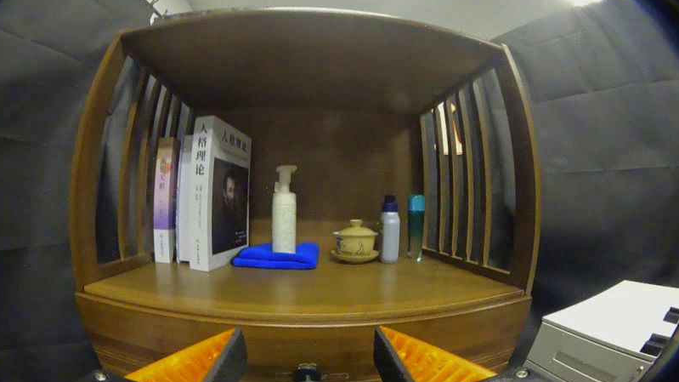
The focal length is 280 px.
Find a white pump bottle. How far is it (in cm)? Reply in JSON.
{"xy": [281, 195], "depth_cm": 49.1}
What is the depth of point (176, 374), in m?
0.090
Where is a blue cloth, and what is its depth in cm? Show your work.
Position in the image: (255, 256)
Endpoints: (237, 255), (318, 255)
Apparent span = 318 - 237 = 81 px
True span: about 13.2 cm
Distance = focal length * true span / apparent span = 280 * 13.2 / 81 = 45.6 cm
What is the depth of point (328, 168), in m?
0.606
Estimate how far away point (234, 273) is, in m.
0.385
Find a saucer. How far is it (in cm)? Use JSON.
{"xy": [349, 259], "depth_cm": 47.2}
